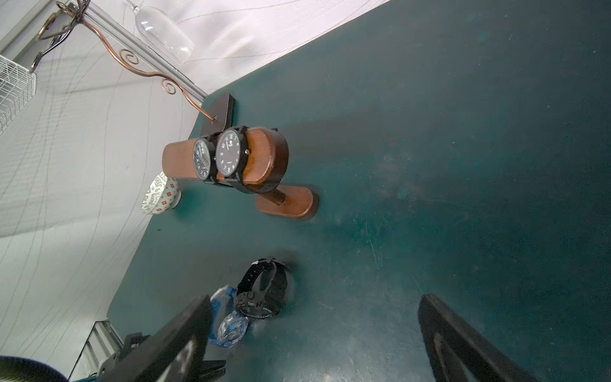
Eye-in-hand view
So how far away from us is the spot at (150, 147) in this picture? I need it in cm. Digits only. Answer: 70.7
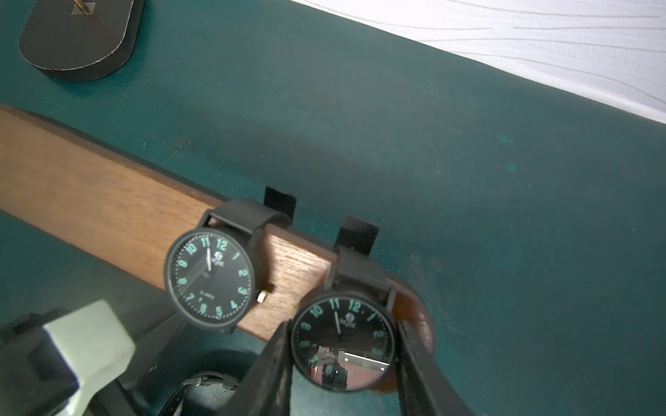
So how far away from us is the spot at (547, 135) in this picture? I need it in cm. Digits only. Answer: 35.4
